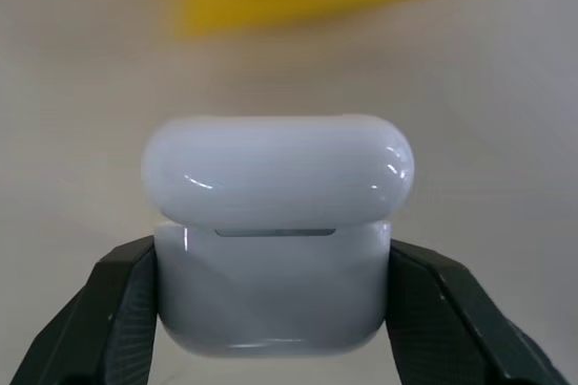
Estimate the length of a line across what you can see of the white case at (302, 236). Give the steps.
Actual size ≈ 4.8 cm
Endpoints: (154, 238), (390, 235)
Apparent size = sqrt((390 - 154)^2 + (238 - 235)^2) = 236 px
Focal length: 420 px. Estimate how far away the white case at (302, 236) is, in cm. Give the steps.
Depth = focal length * actual size / apparent size = 420 * 4.8 / 236 = 8.5 cm
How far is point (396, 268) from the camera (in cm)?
8.2
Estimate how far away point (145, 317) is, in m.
0.080
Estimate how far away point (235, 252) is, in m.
0.084
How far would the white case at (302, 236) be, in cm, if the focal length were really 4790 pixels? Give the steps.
Depth = focal length * actual size / apparent size = 4790 * 4.8 / 236 = 97.4 cm
